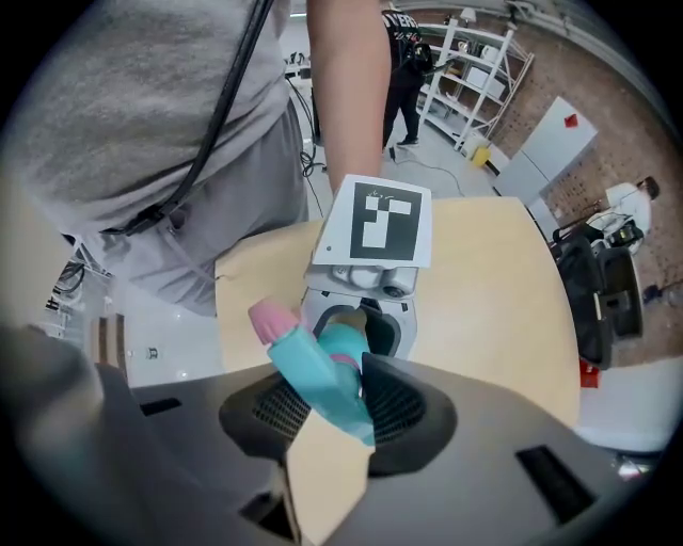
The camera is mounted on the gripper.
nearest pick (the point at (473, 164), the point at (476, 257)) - the point at (476, 257)
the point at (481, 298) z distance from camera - 0.277 m
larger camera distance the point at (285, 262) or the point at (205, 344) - the point at (205, 344)
